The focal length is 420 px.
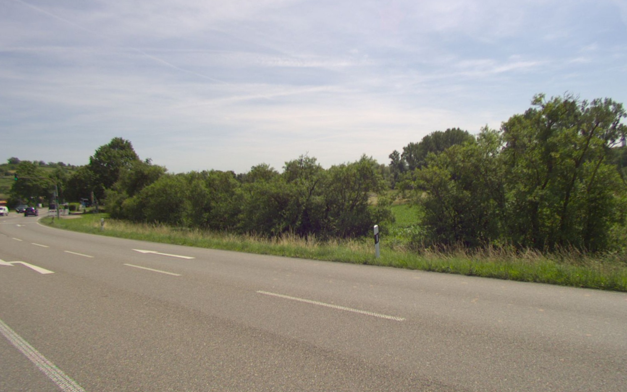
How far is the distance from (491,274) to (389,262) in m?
2.66

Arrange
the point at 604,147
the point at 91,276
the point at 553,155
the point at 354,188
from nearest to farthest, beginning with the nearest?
the point at 91,276 < the point at 604,147 < the point at 553,155 < the point at 354,188

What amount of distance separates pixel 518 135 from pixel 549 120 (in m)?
1.36

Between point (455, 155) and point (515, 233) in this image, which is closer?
point (515, 233)

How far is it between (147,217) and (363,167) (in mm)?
28333

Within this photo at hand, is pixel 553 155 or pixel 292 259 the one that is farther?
pixel 553 155

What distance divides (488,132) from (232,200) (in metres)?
18.7

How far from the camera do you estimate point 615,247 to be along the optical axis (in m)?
14.4

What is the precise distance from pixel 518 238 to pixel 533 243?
74 cm

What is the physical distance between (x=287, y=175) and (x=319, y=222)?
494 centimetres

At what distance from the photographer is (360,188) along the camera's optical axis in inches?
916

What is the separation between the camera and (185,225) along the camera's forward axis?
39342mm

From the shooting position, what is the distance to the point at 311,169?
26423mm

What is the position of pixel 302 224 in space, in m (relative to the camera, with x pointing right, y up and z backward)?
(-0.64, -1.58, -24.03)

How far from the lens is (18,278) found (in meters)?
9.82

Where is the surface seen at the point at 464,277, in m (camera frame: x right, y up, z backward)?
(3.22, -1.68, -8.82)

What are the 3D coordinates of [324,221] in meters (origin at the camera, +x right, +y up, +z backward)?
(0.65, -1.46, -24.32)

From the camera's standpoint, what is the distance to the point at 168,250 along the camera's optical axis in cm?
1680

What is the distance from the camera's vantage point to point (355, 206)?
2307 centimetres

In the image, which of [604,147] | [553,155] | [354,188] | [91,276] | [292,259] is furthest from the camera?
[354,188]

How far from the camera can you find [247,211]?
25337 millimetres

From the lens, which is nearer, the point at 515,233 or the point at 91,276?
the point at 91,276

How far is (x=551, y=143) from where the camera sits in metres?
15.1
